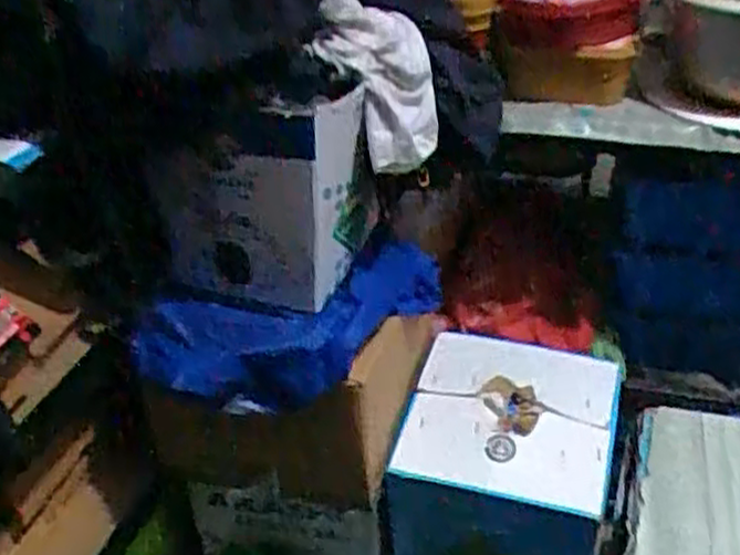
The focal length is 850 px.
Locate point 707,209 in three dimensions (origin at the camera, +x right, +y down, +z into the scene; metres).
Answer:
(0.435, -0.088, 1.068)

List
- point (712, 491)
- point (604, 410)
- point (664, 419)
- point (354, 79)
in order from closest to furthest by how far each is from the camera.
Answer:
point (712, 491) → point (664, 419) → point (354, 79) → point (604, 410)

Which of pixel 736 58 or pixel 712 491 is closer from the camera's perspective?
pixel 712 491

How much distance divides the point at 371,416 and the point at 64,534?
367mm

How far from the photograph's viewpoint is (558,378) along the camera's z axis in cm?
104.1

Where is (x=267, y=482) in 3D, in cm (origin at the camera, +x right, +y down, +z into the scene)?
(-12.1, 24.2, 100.5)

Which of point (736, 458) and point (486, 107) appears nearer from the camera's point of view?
point (736, 458)

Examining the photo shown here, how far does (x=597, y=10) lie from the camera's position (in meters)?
0.93

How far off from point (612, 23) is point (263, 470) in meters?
0.66

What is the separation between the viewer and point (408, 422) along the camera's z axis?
1.00 meters

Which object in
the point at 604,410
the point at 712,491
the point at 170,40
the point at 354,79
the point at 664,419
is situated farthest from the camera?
the point at 604,410

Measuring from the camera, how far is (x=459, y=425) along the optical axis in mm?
999

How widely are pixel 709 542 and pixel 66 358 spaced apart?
1.985 feet

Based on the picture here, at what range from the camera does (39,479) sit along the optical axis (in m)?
0.84

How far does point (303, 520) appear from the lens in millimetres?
1036

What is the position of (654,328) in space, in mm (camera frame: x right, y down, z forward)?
(406, 74, 1187)

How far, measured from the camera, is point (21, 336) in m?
0.73

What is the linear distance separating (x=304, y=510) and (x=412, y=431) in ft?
0.54

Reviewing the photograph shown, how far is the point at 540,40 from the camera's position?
3.203 ft

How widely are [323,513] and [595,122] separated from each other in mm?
557

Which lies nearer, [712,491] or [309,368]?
[712,491]

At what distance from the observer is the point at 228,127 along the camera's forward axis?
766mm

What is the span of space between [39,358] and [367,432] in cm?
34.1
